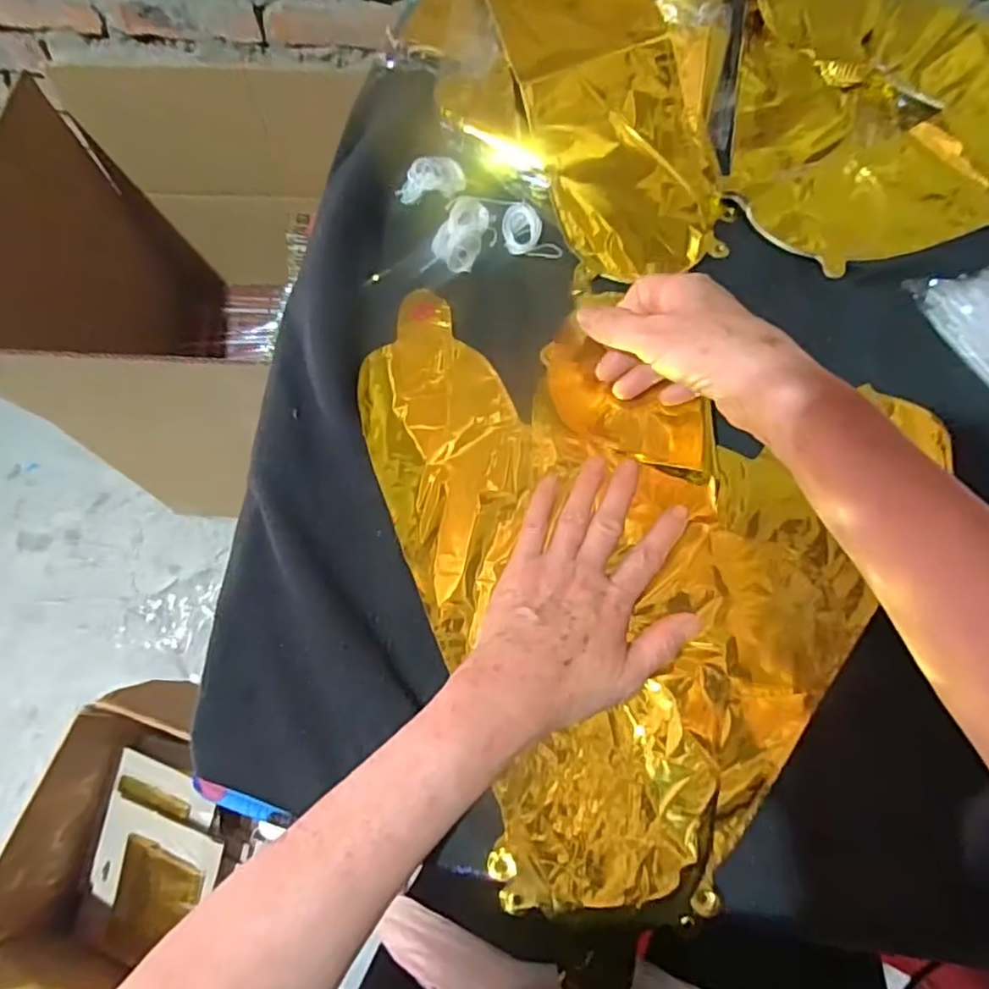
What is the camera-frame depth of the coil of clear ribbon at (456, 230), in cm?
48.1
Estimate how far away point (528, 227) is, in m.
0.493
